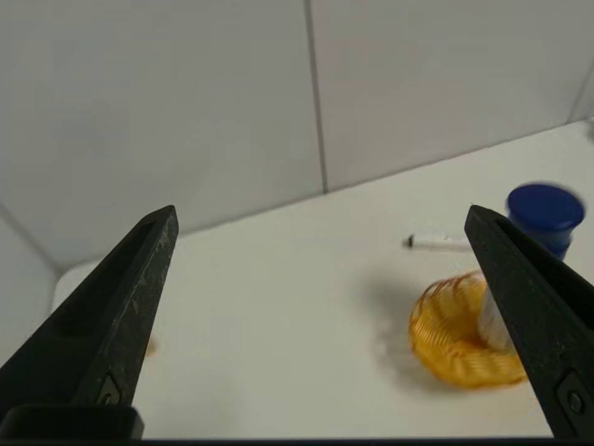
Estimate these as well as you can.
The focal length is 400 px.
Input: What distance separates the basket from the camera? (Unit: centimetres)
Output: 40.6
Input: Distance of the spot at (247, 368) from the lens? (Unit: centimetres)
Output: 42.6
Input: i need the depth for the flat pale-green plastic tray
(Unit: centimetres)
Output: Not in the image.
